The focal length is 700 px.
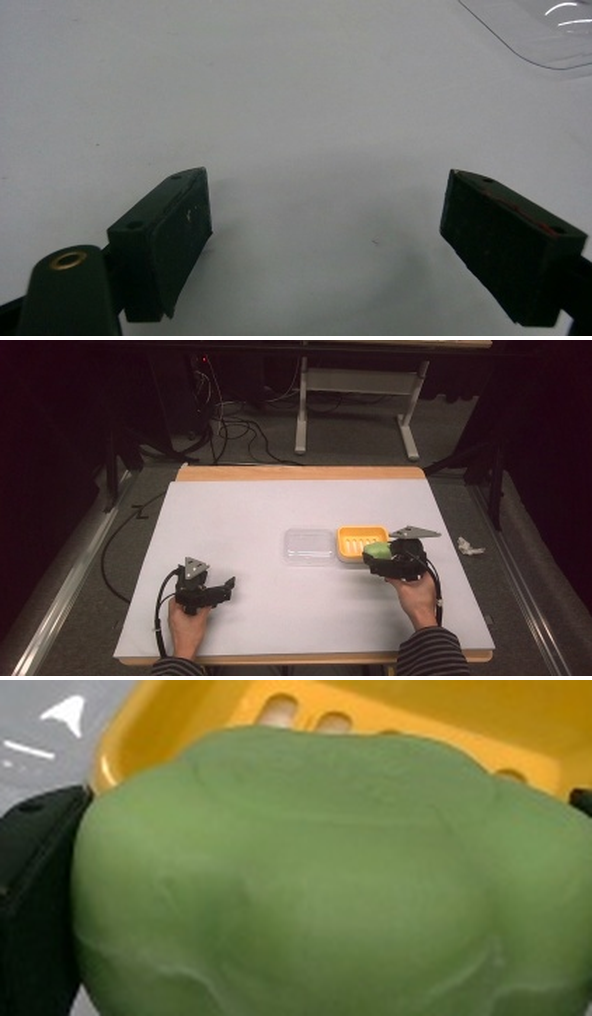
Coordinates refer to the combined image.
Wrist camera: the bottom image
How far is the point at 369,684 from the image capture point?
0.207 meters

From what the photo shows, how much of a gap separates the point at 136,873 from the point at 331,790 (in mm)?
24

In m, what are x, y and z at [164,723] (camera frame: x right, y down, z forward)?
(-0.036, -0.034, 0.185)

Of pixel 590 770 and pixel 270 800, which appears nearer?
pixel 270 800

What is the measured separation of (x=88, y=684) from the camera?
0.225 meters

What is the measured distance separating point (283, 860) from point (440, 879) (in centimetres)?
1.6

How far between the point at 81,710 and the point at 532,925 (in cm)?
18.0

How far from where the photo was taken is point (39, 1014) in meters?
0.075

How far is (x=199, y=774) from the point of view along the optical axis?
0.269 ft

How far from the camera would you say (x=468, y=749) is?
20.2 cm

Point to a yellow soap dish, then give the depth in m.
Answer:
[564,713], 0.191 m

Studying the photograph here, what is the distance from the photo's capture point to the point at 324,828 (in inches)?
2.95

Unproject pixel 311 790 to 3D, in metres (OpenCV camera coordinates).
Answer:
(0.002, -0.007, 0.080)

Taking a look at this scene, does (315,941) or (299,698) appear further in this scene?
(299,698)

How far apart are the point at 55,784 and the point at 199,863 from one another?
150 millimetres

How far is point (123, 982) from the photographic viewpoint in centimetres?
7.9

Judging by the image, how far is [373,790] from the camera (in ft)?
0.266
